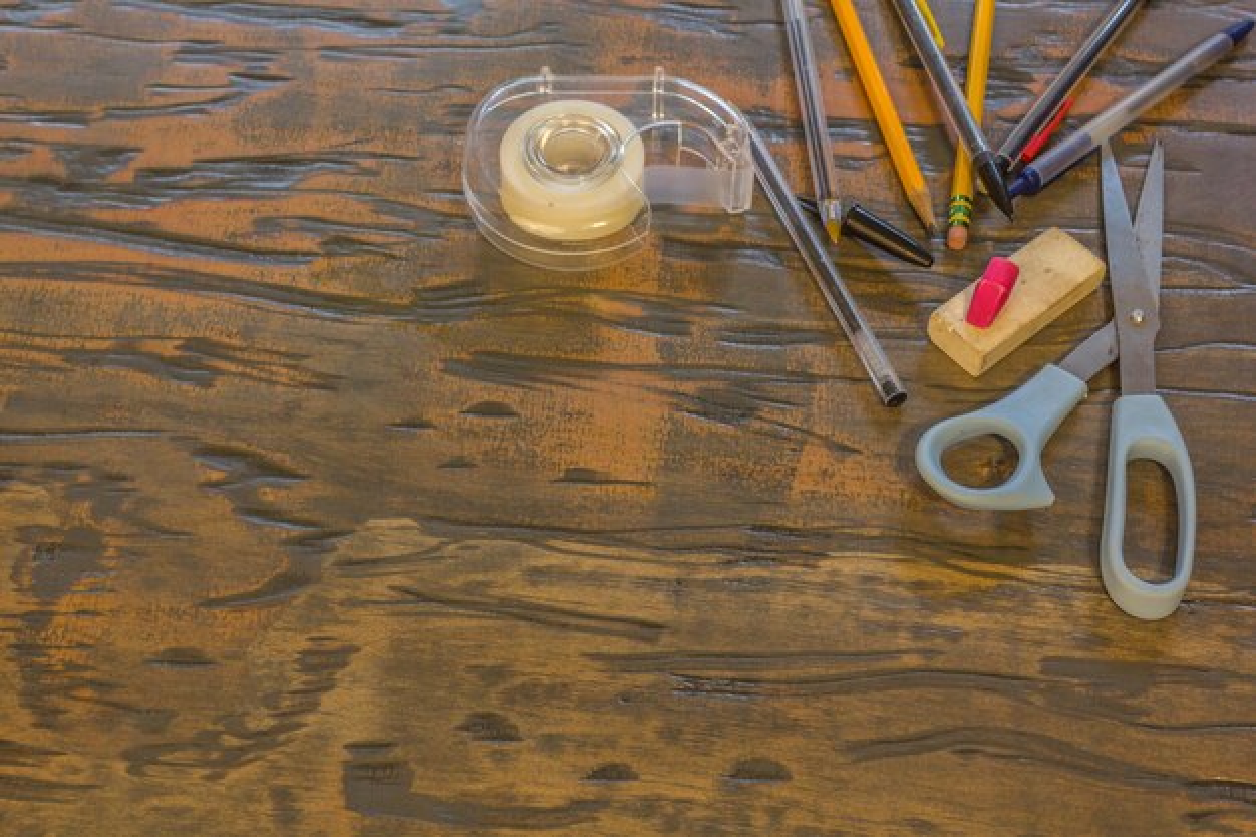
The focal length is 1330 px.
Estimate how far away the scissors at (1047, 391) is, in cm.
61.0
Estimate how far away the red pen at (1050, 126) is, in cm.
70.5
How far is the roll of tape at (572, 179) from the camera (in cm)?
66.9
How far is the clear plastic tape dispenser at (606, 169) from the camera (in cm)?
68.2
